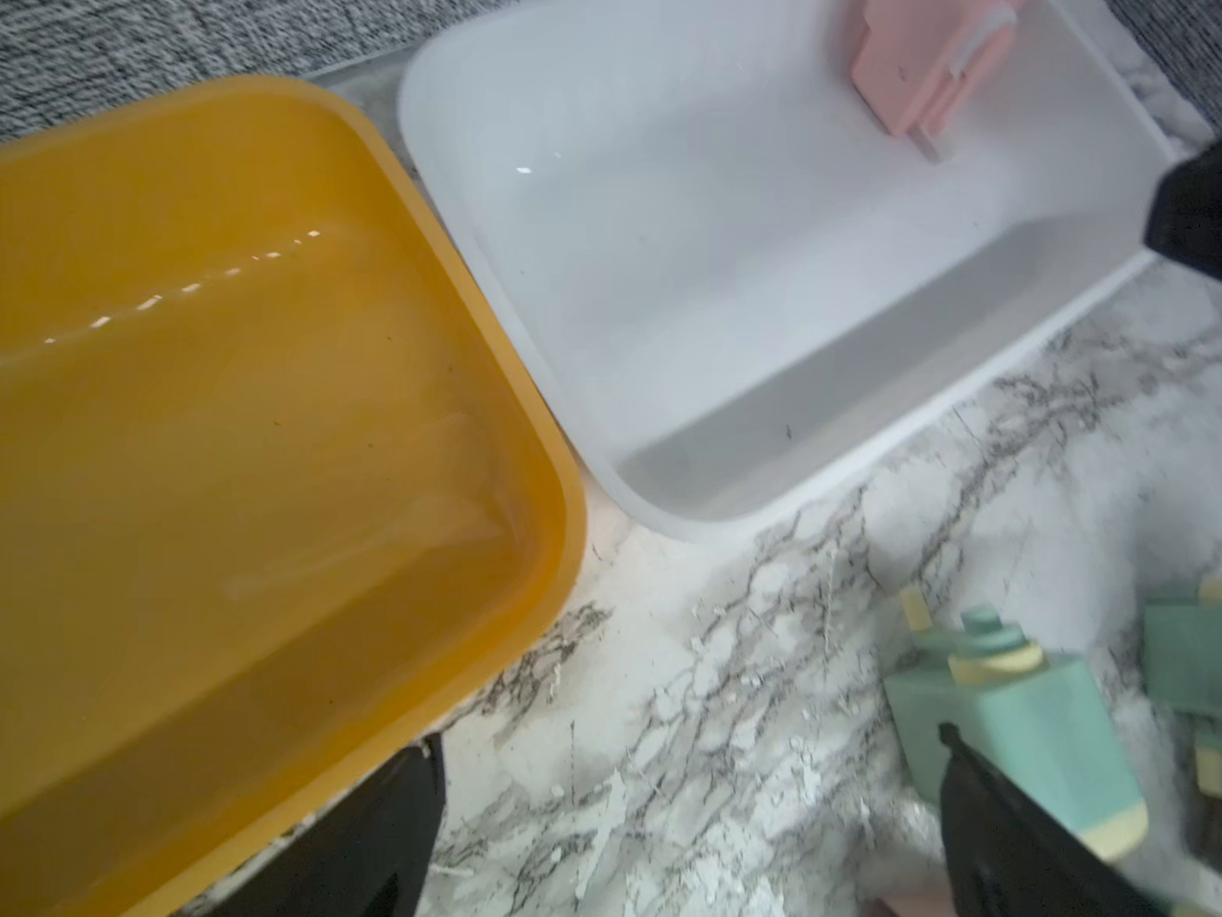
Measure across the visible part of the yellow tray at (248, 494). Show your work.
Physical span: about 25.9 cm
Edge pixels: (249, 78), (249, 855)
Span in pixels = 855 - 78 = 777 px
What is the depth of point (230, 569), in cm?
22.4
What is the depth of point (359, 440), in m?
0.243
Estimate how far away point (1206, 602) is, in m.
0.255
